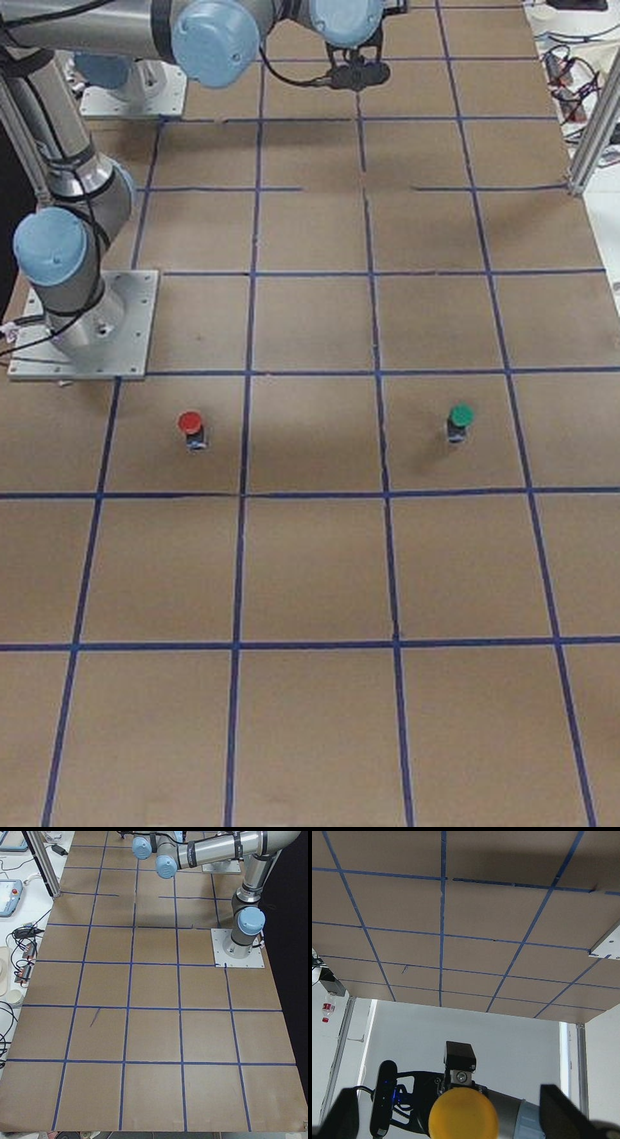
What offset, measured in the gripper's frame, separates the fingertips from the yellow cap at [463, 1117]? Answer in centimetres.
=> 2.1 centimeters to the right, 6.7 centimeters down, 9.0 centimeters forward
